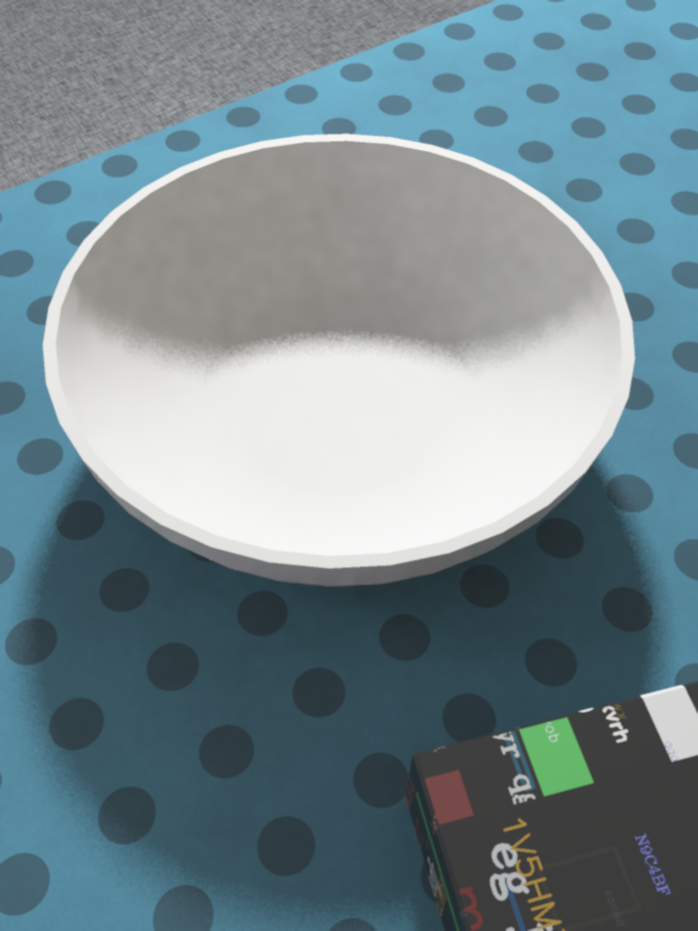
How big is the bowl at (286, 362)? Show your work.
True span ≈ 14.1 cm
Edge pixels: (45, 375), (632, 344)
Span in pixels = √((632 − 45)² + (375 − 344)²) = 588 px
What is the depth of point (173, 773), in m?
0.223
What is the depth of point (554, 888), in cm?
18.3
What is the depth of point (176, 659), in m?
0.239
